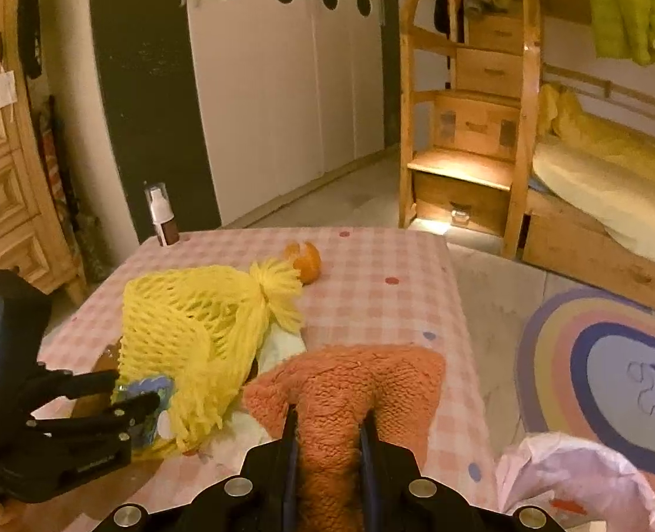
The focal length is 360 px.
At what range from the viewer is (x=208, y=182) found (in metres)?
1.361

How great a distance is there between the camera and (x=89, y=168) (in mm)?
1113

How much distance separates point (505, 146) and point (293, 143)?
99.2 centimetres

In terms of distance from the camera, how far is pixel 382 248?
0.454 meters

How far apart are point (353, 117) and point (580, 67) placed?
1.618 metres

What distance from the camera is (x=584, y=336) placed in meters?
0.864

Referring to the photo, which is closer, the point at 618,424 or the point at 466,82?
the point at 618,424

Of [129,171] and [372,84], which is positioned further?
[372,84]

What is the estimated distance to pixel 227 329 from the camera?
254 mm

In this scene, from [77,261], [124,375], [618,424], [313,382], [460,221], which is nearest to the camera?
[313,382]

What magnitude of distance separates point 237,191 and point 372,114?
125.3 cm

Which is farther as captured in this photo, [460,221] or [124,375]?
[460,221]

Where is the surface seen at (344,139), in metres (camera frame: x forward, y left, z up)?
(2.091, -0.098, 0.764)

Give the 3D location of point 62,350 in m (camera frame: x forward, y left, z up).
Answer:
(0.324, 0.302, -0.081)

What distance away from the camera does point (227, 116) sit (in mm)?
1344

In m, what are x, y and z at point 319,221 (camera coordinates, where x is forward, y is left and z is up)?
(1.601, 0.035, 0.196)

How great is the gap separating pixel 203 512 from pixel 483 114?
1.665 meters

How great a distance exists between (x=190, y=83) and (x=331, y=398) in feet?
4.475

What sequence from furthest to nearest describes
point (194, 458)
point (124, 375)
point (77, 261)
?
point (77, 261) → point (124, 375) → point (194, 458)

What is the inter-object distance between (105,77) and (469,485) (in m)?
1.280

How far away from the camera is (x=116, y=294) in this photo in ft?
1.349

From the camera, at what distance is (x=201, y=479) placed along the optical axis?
19.7 centimetres

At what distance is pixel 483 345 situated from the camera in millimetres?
879
